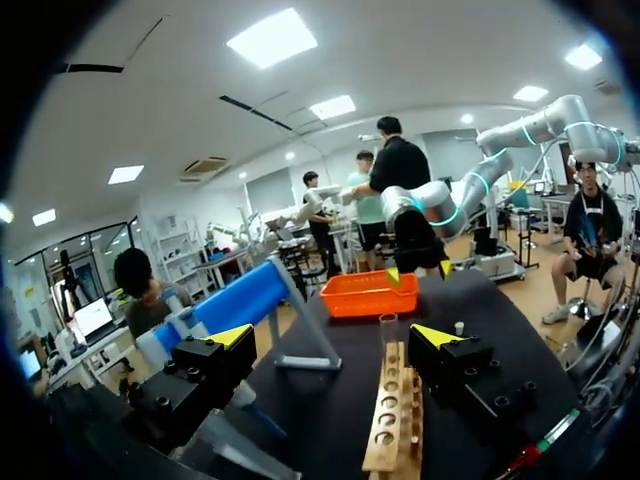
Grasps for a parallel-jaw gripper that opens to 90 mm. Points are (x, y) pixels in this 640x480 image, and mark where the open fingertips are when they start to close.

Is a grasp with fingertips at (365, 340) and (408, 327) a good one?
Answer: Yes

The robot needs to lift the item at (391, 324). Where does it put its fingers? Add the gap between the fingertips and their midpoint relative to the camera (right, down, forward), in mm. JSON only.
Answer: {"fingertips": [[372, 335], [405, 329]], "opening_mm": 42, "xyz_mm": [72, 101, 241]}

